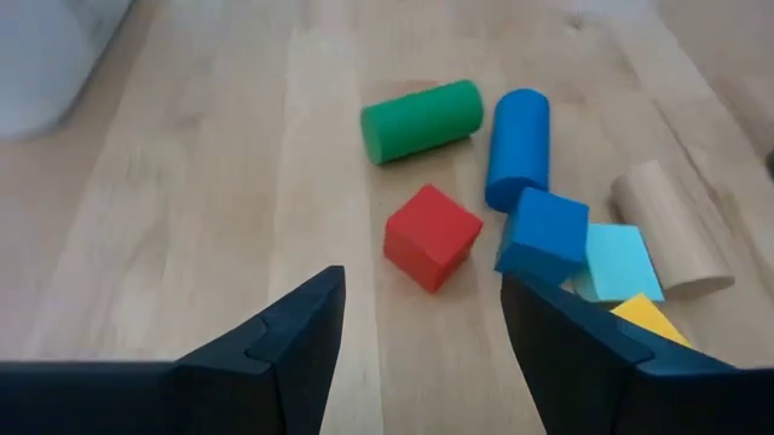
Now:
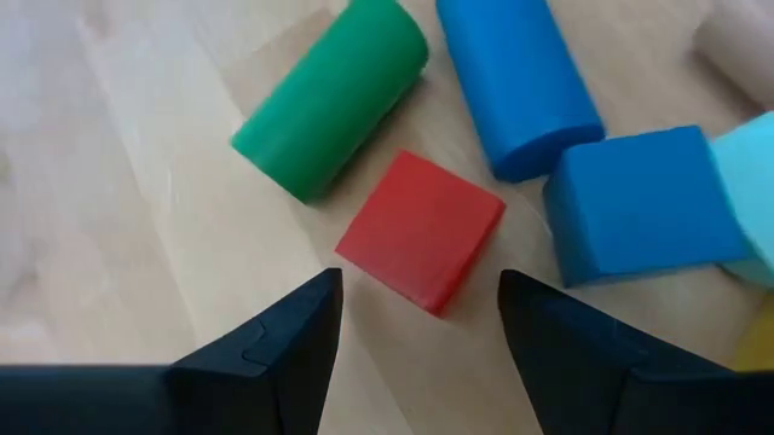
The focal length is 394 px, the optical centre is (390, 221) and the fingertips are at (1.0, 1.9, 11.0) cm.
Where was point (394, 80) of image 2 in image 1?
[451, 130]
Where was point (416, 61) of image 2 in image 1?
[469, 128]
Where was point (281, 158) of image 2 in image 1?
[379, 129]
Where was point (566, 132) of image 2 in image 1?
[530, 181]
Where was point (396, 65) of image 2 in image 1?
[456, 124]
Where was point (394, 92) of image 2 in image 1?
[448, 136]
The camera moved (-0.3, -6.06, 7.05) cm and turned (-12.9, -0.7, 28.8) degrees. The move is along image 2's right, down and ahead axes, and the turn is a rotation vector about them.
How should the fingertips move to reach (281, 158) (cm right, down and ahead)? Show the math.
In image 1: (379, 129)
Lens distortion: small
Corrected for the turn = (379, 129) rotated by (12.9, 0.7, -28.8) degrees = (314, 50)
Disparity in y = 50 - 158 = -108 px
Pixels from centre = 50 - 221 = -171 px
Depth = (focal length × move down - pixels from centre × move ahead) / disparity = (394 × (-6.06) - (-171) × 7.05) / (-108) = (-2387.64 - (-1205.55)) / (-108) = -1182.09 / (-108) = 10.9 cm
Right of the camera = (x - centre x) × depth / focal length = (281 - 390) × 10.9 / 394 = -3.0 cm
Down from the camera = (y - centre y) × depth / focal length = (158 - 221) × 10.9 / 394 = -1.7 cm
From the fingertips = (right, down, depth) - fingertips = (-3.0, -1.7, 10.9) - (1.0, 1.9, 11.0) = (-4.0, -3.6, -0.1) cm
Between the fingers? no
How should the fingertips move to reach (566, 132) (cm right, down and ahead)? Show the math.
In image 1: (530, 181)
Lens distortion: small
Corrected for the turn = (530, 181) rotated by (12.9, 0.7, -28.8) degrees = (483, 21)
Disparity in y = 21 - 132 = -111 px
Pixels from centre = 21 - 221 = -200 px
Depth = (focal length × move down - pixels from centre × move ahead) / disparity = (394 × (-6.06) - (-200) × 7.05) / (-111) = (-2387.64 - (-1410)) / (-111) = -977.64 / (-111) = 8.8 cm
Right of the camera = (x - centre x) × depth / focal length = (566 - 390) × 8.8 / 394 = 3.9 cm
Down from the camera = (y - centre y) × depth / focal length = (132 - 221) × 8.8 / 394 = -2.0 cm
From the fingertips = (right, down, depth) - fingertips = (3.9, -2.0, 8.8) - (1.0, 1.9, 11.0) = (2.9, -3.9, -2.2) cm
Between the fingers? no
